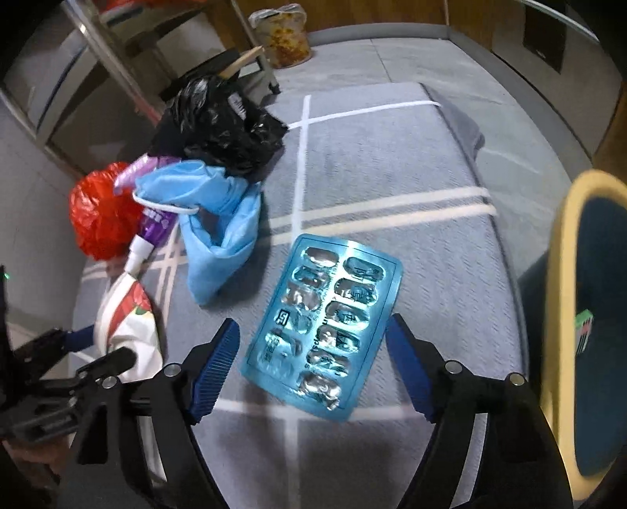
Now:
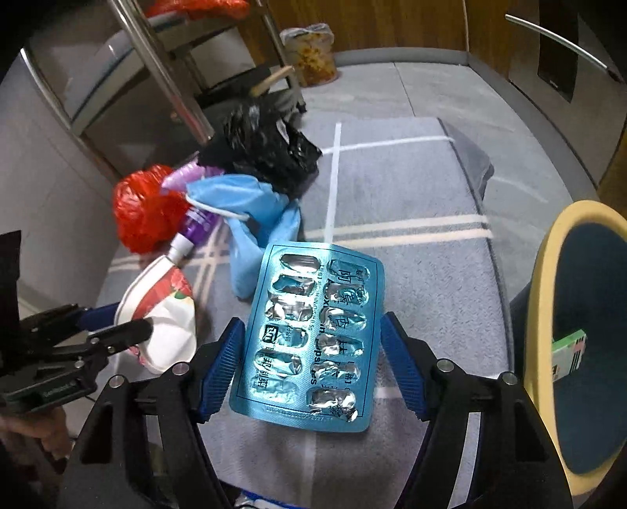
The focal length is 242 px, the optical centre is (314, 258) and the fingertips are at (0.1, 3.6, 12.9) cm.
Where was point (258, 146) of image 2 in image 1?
[207, 125]
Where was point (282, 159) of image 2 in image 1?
[238, 138]
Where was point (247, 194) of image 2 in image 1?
[194, 182]
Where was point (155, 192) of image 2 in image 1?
[110, 193]
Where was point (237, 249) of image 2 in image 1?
[187, 249]
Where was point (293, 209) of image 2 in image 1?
[253, 195]
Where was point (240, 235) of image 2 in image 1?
[187, 233]
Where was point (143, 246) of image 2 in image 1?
[104, 252]
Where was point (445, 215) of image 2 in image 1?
[436, 189]
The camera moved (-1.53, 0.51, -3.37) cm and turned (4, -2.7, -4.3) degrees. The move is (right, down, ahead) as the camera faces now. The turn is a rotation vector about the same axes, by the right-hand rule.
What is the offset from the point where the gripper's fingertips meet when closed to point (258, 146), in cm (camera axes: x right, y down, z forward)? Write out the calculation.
In image 1: (207, 125)
Lens distortion: too large to triangulate
Estimated depth ≈ 18.8 cm
Right of the camera ≈ -4.7 cm
Down from the camera ≈ -9.6 cm
From the fingertips = (right, down, depth) - fingertips = (-4.7, -9.6, 18.8) - (0.1, 3.6, 12.9) = (-4.8, -13.2, 5.9) cm
Between the fingers? no
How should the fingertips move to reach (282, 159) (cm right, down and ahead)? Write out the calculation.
In image 1: (238, 138)
Lens distortion: too large to triangulate
Estimated depth ≈ 20.5 cm
Right of the camera ≈ -2.8 cm
Down from the camera ≈ -9.0 cm
From the fingertips = (right, down, depth) - fingertips = (-2.8, -9.0, 20.5) - (0.1, 3.6, 12.9) = (-2.9, -12.6, 7.6) cm
Between the fingers? no
